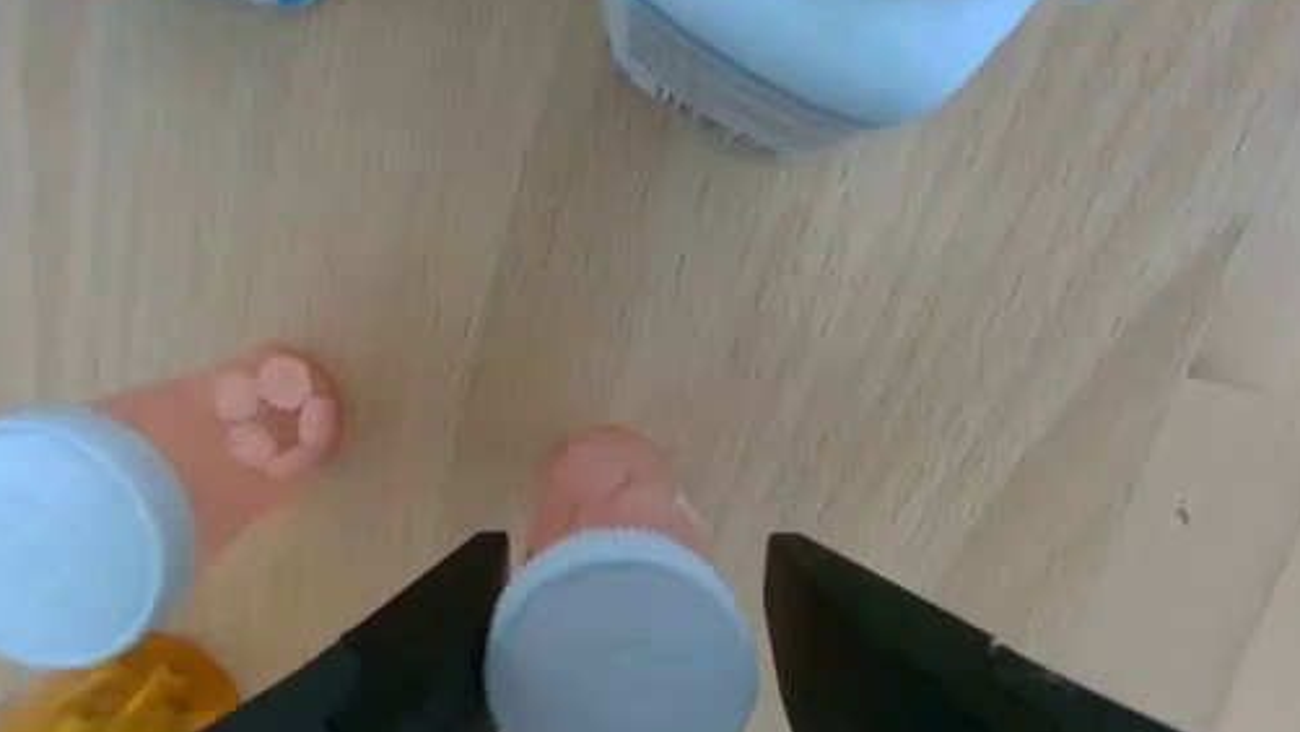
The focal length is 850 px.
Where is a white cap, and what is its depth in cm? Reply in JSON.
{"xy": [53, 517], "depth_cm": 8.3}
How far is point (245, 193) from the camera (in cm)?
13.5
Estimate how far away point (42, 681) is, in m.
0.15
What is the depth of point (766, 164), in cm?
12.9
